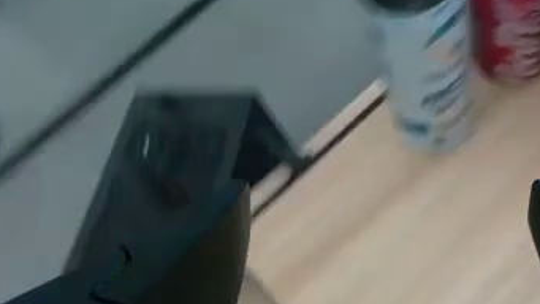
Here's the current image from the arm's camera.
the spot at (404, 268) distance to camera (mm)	332
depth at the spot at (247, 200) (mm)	104
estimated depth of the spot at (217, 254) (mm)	88
